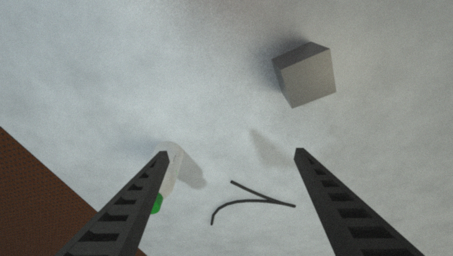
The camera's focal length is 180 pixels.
The fingertips would draw even with the block after a forward move of 9.0 cm.
For the fingertips to be even with point (x=46, y=103), the arm must advance 13.8 cm.
The gap from the gripper tips to point (x=161, y=85) is around 16.3 cm.
The gap from the gripper tips to point (x=444, y=118) is around 33.7 cm.
With respect to the fingers, the block is located on the right.
